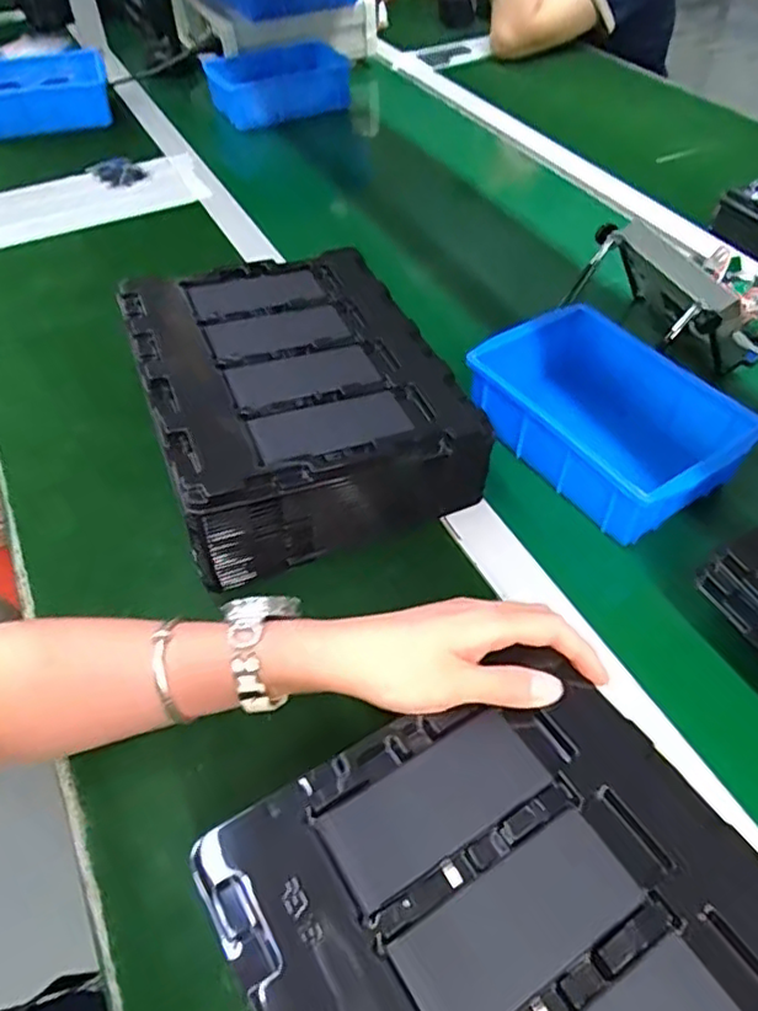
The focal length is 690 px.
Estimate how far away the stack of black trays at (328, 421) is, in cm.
56.1
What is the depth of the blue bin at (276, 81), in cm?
103.9
